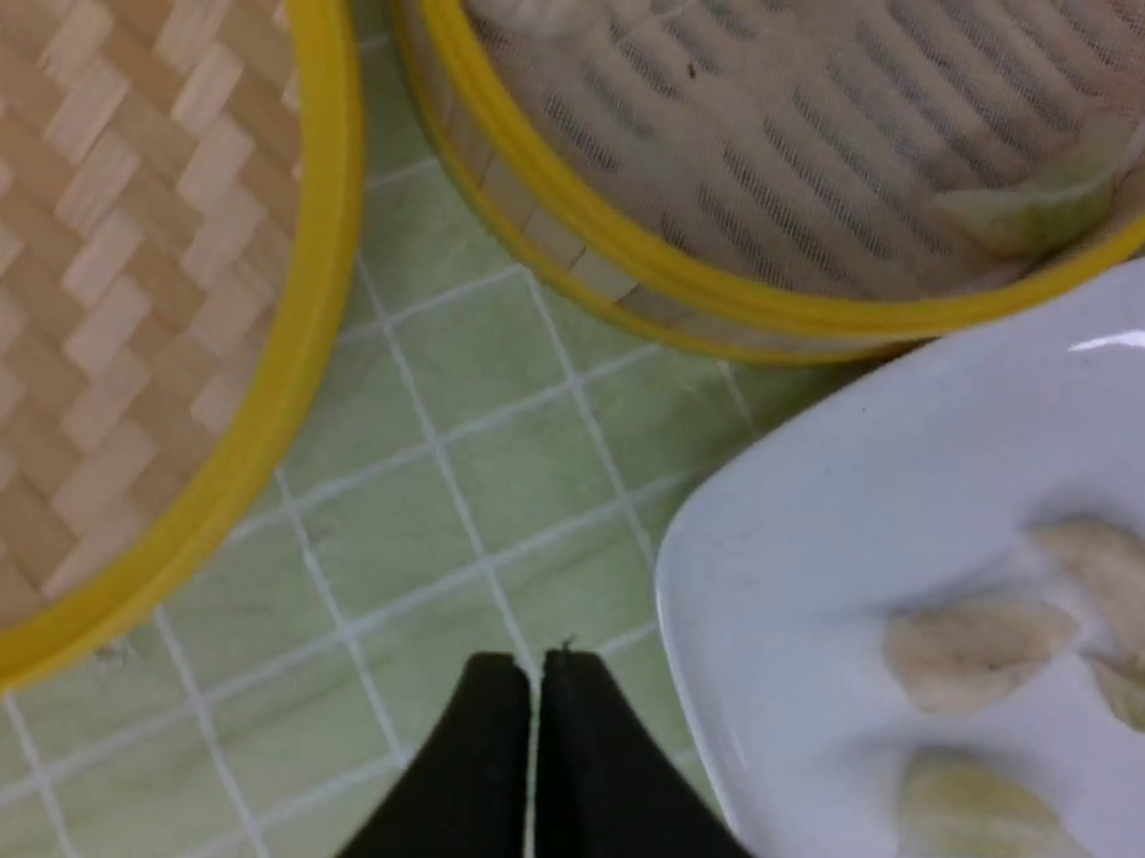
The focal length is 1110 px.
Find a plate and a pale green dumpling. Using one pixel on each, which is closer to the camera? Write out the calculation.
Plate: pixel (1102, 408), depth: about 36.4 cm
Pale green dumpling: pixel (976, 821), depth: about 32.8 cm
Comparison: 32.8 < 36.4
Answer: pale green dumpling
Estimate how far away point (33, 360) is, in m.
0.30
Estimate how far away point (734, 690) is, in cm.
34.0
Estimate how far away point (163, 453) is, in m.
0.27
